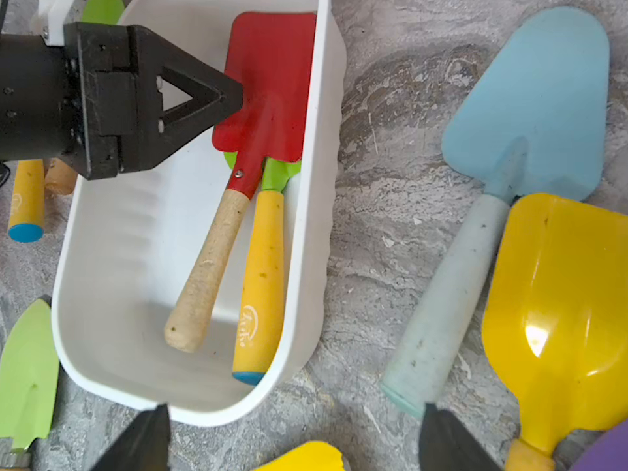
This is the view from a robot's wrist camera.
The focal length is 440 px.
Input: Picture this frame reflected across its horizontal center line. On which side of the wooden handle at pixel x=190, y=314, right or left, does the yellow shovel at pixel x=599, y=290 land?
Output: Right
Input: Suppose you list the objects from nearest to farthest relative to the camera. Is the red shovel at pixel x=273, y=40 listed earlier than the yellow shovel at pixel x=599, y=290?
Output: No
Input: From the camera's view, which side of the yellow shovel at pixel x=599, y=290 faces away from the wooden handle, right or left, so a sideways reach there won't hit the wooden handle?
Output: Right
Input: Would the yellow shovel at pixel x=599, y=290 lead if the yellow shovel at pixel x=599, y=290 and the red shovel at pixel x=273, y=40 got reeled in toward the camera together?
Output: Yes
